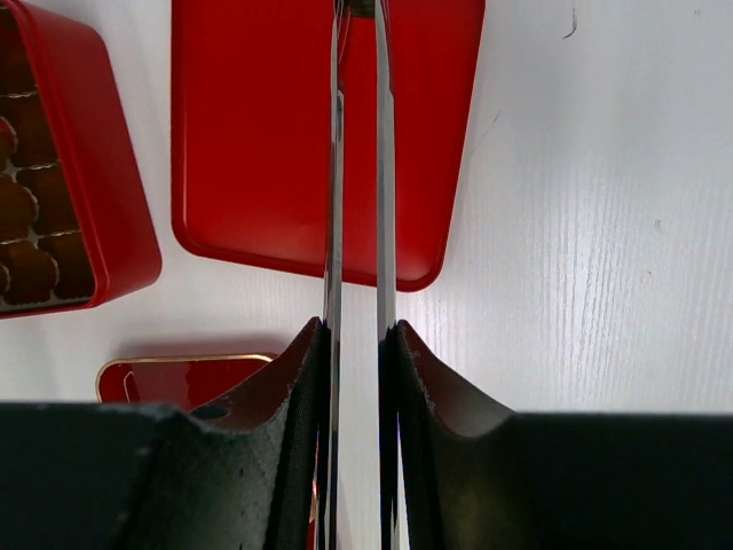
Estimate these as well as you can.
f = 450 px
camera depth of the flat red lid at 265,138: 0.287 metres
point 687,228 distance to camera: 0.252 metres
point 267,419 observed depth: 0.067 metres
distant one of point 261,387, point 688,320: point 688,320
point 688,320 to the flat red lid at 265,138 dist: 0.282 metres
